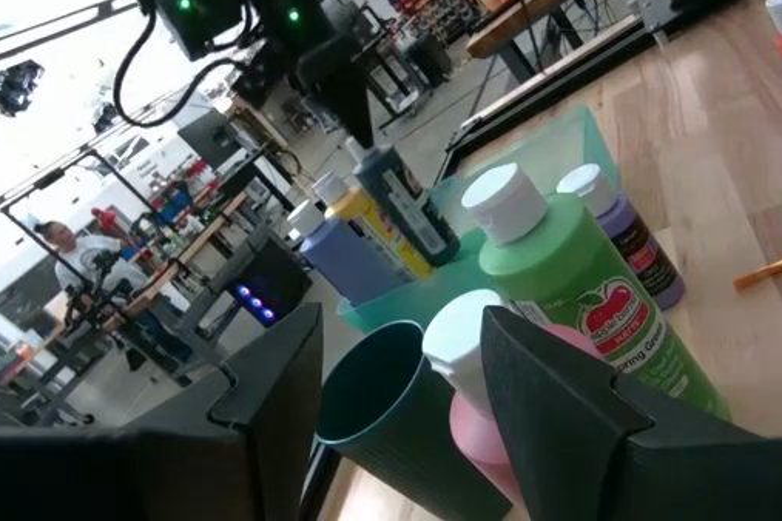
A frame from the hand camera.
Q: Towing the green bottle at x=552, y=261 and the pink bottle at x=452, y=353 away from the lens together, is the green bottle at x=552, y=261 the trailing one?
A: no
Q: If this photo were rotated 90 degrees counterclockwise, would the dark cup at x=378, y=438 end up above or below the green bottle at x=552, y=261?
A: below
Q: Does the dark cup at x=378, y=438 fail to be nearer the lens than the pink bottle at x=452, y=353?
A: yes
Q: To crop this photo so the green bottle at x=552, y=261 stays in but the dark cup at x=378, y=438 is cut off, which side should I trim from, right or left?
A: left
